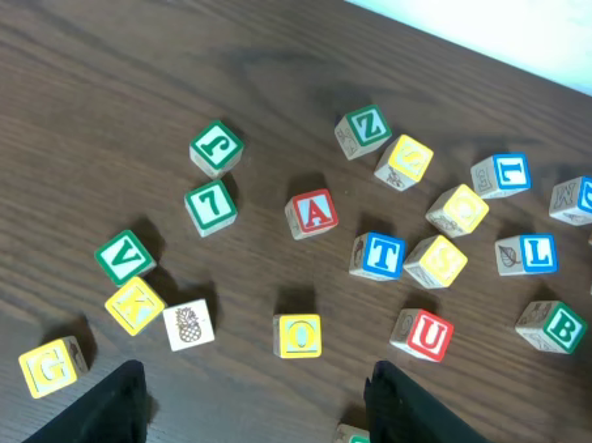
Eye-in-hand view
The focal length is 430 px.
The side-to-side move that centers the gripper on the pineapple-picture cube located at (186, 318) is 5 cm left.
Counting only the direction the gripper points, the yellow-faced cube located at (136, 305) is ahead of the jaw tips by 17 cm.
The left/right gap between the gripper fingers and the yellow-faced cube located at (136, 305) measures 8 cm left.
